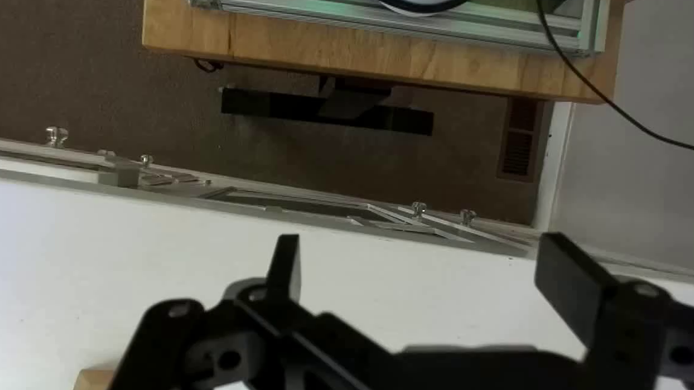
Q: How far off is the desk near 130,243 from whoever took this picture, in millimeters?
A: That's 307 millimeters.
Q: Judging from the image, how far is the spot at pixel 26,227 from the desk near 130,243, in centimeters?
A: Looks like 6.9 centimeters.
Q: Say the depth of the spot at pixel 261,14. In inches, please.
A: Looks like 16.5 inches.
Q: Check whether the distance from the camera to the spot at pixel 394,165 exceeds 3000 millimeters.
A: no
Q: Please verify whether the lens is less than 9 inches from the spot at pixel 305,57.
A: no
